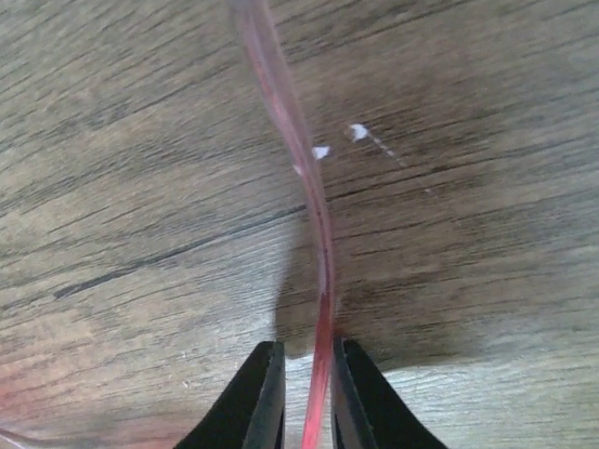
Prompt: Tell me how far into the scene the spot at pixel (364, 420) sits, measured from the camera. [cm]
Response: That's 6.1 centimeters.

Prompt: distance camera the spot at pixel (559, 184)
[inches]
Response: Around 2.8 inches.

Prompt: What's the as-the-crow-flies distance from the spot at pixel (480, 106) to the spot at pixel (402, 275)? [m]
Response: Estimated: 0.035 meters.

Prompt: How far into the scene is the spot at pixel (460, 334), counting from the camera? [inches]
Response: Close to 3.4 inches.

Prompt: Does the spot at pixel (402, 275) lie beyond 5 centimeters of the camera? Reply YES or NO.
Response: YES

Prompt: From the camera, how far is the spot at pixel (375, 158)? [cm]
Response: That's 7.5 centimeters.

